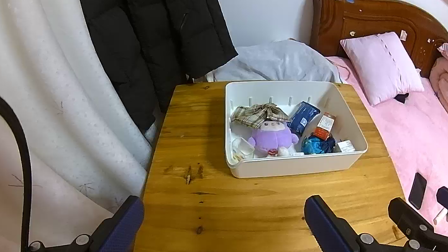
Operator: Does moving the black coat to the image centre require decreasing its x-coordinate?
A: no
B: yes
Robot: A: no
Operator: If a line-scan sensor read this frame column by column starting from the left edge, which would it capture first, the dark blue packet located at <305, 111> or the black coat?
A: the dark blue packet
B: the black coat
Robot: B: the black coat
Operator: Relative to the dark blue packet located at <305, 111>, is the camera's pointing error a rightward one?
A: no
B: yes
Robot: A: no
